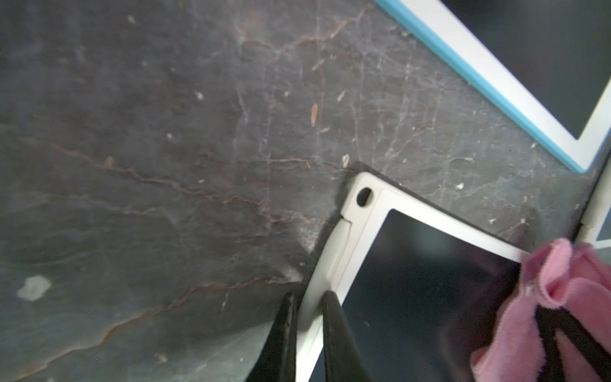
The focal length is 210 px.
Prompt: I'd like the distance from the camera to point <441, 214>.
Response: It's 10.4 cm away.

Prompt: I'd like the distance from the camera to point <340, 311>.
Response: It's 8.0 cm away.

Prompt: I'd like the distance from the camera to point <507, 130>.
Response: It's 10.6 cm away.

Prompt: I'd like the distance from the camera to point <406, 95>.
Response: It's 8.3 cm away.

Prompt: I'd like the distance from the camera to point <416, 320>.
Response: It's 11.7 cm away.

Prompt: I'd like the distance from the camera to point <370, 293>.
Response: It's 10.0 cm away.

